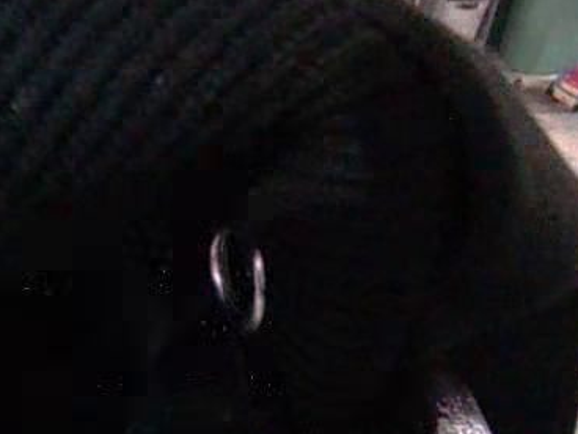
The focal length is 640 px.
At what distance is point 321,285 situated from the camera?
0.062 m

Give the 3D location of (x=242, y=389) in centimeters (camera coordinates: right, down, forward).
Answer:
(-0.5, 1.7, 6.2)

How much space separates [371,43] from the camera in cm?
5.8

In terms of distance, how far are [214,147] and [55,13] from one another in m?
0.019

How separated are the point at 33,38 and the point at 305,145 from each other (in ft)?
0.085

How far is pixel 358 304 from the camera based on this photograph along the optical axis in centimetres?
6.2

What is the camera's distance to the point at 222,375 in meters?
0.063

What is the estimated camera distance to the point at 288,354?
0.065 meters

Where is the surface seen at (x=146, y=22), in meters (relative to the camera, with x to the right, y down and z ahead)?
(-0.013, -0.018, 0.058)

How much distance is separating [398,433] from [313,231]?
22 millimetres

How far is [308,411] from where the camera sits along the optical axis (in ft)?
0.213

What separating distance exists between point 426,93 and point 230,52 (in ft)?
0.059

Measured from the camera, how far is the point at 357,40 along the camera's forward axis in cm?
5.8

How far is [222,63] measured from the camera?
0.176ft

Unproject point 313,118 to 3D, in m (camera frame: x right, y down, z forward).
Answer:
(0.002, -0.009, 0.056)

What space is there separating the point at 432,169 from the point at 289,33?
0.058 ft

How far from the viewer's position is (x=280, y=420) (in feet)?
0.209

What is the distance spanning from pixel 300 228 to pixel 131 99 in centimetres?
2.0
